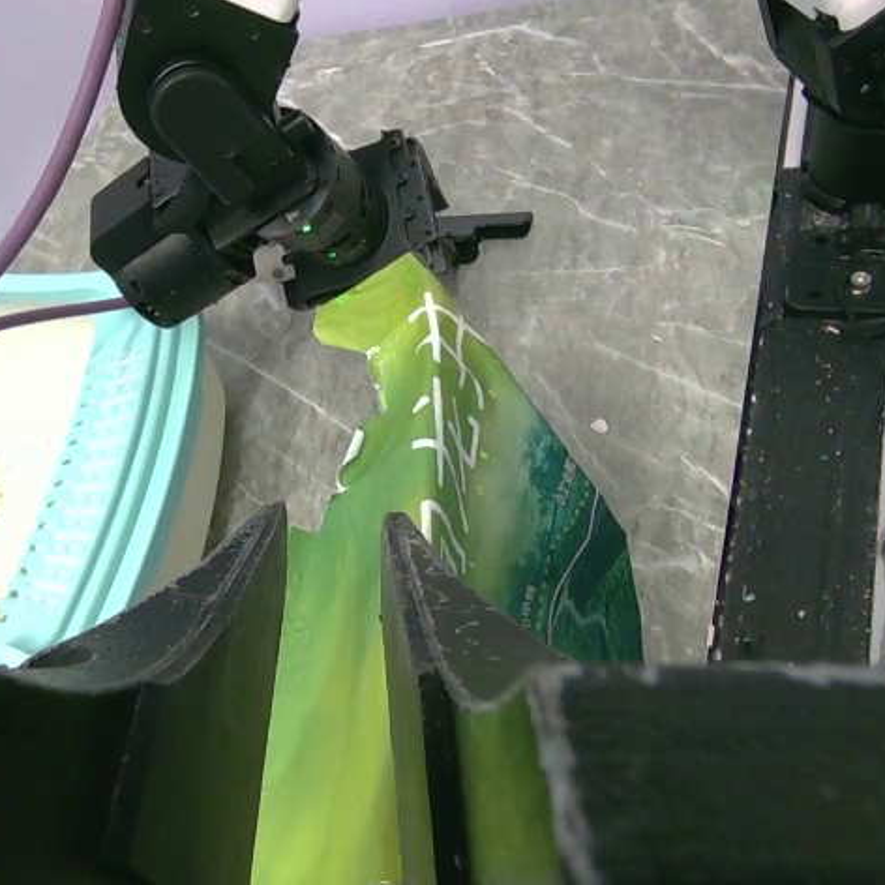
Question: How much more forward travel do the fingers need to be level with the rounded turquoise plastic litter box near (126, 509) in millimetres? A rough figure will do.
Answer: Approx. 134 mm.

Question: quick check: the rounded turquoise plastic litter box left or right of the tool tip
Answer: For the rounded turquoise plastic litter box, it's left.

